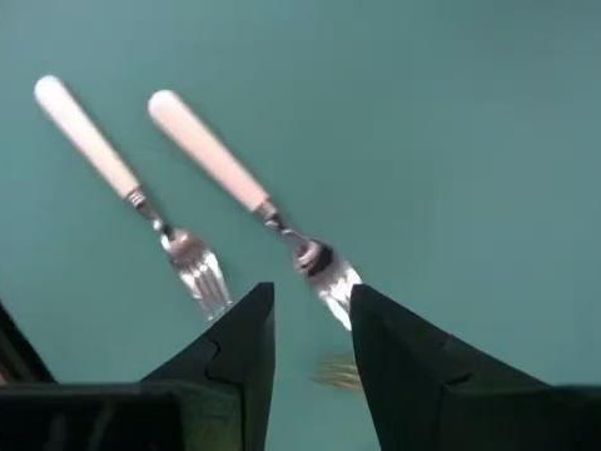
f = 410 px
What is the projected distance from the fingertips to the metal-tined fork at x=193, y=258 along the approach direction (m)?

Roughly 0.107 meters ahead of the tips.

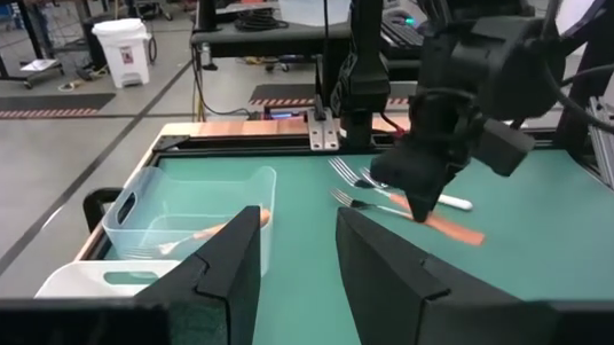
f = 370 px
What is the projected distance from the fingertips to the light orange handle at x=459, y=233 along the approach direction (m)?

Roughly 0.317 meters ahead of the tips.

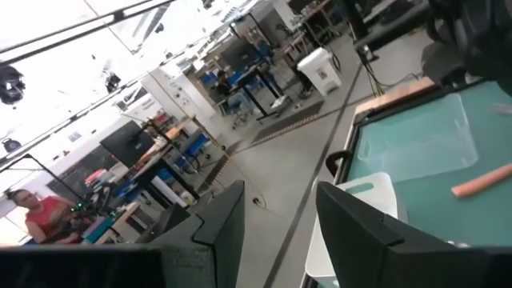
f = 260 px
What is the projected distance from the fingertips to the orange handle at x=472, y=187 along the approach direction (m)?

Roughly 0.258 meters ahead of the tips.

